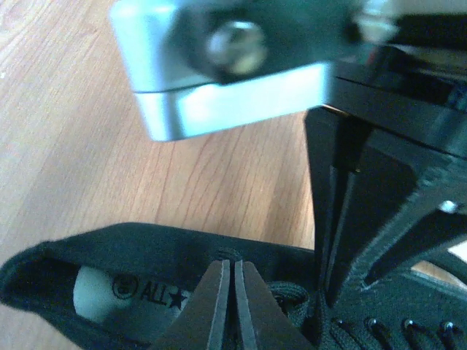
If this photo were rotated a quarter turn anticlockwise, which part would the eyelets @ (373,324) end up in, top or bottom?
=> top
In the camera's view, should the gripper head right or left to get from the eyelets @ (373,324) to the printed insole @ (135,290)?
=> left
